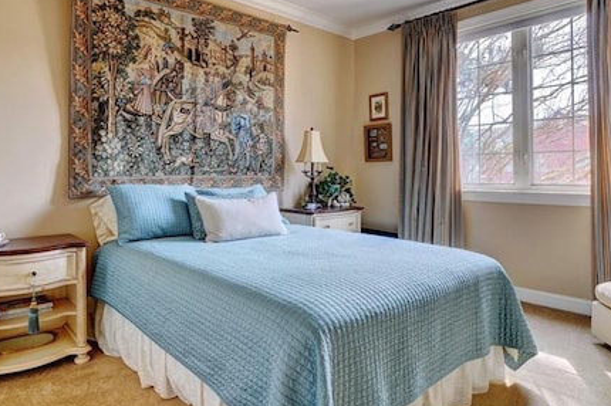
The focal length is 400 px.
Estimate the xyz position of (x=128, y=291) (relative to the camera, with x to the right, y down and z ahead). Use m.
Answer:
(-0.98, 0.48, 2.17)

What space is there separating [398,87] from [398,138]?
534 millimetres

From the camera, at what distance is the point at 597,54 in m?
3.11

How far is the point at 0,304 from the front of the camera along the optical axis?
2.20 metres

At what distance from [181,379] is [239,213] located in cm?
105

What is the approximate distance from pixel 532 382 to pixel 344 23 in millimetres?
3637

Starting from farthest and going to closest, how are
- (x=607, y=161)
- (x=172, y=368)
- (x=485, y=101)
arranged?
(x=485, y=101), (x=607, y=161), (x=172, y=368)

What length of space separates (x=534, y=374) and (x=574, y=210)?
1.52 metres

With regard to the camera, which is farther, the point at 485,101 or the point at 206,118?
the point at 485,101

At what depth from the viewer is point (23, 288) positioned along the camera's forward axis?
204 centimetres

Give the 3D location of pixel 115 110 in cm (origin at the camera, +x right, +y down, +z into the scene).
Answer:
(-134, -66, 267)

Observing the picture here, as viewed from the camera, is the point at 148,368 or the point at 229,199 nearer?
the point at 148,368

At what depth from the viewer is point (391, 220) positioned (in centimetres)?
447

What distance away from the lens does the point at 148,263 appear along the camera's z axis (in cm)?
209

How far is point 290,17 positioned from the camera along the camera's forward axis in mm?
3944

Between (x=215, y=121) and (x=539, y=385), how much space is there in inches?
107

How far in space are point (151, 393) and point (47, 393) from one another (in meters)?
0.52

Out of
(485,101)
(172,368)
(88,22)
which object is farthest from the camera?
(485,101)

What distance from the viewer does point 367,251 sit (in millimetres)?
2238

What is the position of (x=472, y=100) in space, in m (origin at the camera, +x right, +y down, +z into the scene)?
(1.53, -0.98, 3.92)

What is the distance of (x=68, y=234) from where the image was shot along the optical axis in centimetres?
253

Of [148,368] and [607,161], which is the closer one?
[148,368]

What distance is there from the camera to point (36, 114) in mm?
2355
